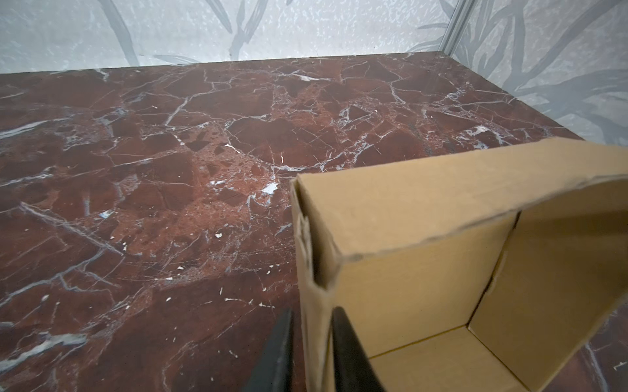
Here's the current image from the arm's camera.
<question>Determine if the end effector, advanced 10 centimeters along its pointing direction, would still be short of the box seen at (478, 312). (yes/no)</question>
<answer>no</answer>
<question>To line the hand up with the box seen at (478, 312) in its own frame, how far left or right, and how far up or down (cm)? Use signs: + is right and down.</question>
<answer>(13.1, 6.7)</answer>
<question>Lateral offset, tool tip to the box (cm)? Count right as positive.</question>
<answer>13.1</answer>
